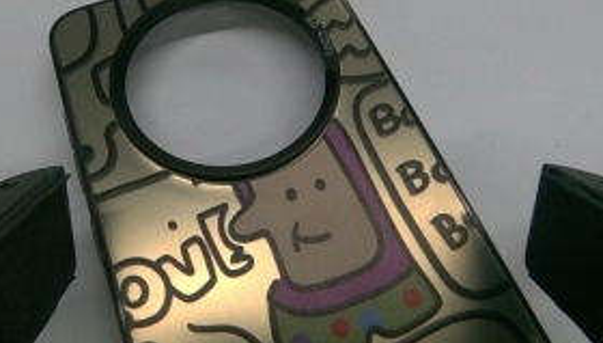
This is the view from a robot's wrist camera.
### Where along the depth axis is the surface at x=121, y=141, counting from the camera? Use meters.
0.108 meters.

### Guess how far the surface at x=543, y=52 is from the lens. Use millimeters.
142 millimeters.

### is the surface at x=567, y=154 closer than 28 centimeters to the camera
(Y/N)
Y.

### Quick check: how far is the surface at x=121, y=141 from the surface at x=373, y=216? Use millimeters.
61 millimeters.

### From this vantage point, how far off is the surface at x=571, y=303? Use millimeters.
87 millimeters.

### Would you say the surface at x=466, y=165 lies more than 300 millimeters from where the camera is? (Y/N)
N.

